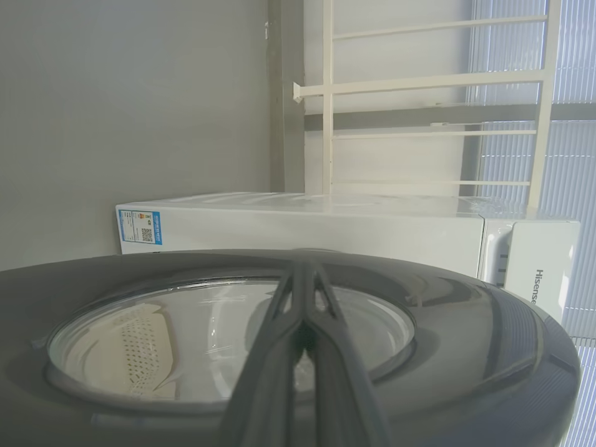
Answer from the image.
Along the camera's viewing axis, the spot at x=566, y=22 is 34.0 inches out.
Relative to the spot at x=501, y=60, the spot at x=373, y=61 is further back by 5.8 inches.
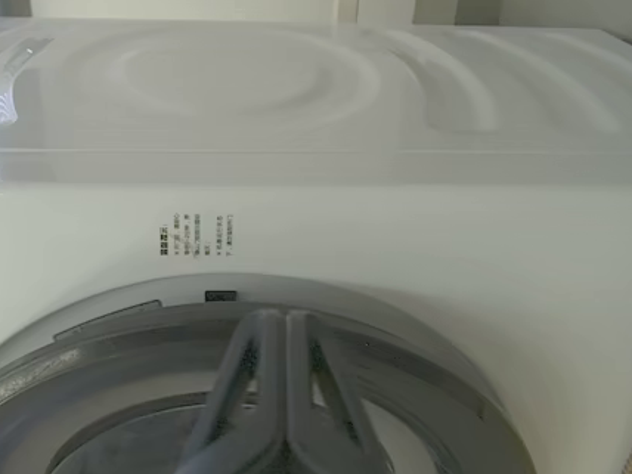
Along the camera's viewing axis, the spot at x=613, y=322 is 19.8 inches out.
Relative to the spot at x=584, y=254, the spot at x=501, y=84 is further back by 4.5 inches.
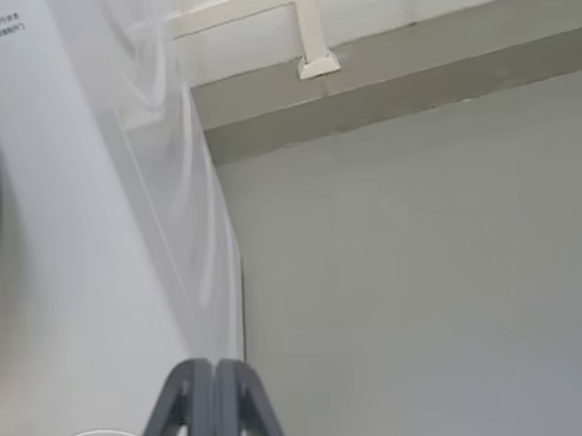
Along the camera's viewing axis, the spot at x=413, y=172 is 43.1 inches out.
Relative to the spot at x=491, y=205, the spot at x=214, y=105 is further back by 10.7 inches.
